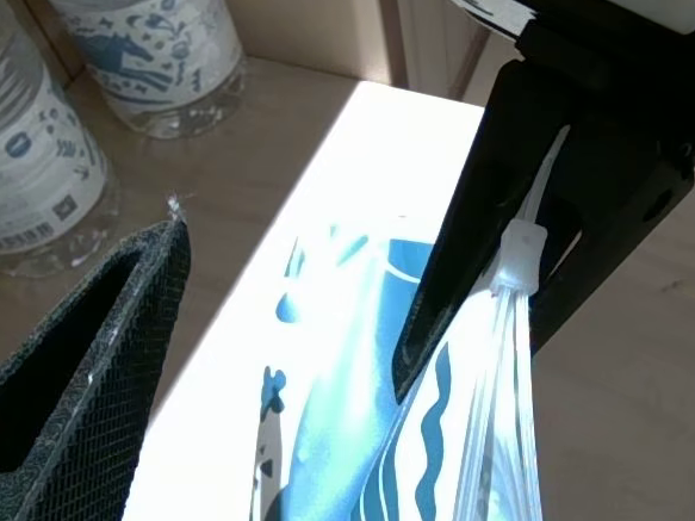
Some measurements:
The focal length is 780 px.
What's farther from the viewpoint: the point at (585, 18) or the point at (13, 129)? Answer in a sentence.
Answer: The farther one is the point at (13, 129).
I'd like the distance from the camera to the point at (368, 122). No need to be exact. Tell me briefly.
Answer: Around 0.37 meters.
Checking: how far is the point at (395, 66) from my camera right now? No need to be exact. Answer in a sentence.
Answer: That's 0.38 meters.
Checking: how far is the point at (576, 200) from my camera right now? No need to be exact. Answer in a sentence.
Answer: That's 0.17 meters.
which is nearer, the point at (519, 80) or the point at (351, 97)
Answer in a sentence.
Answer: It looks like the point at (519, 80) is nearer.
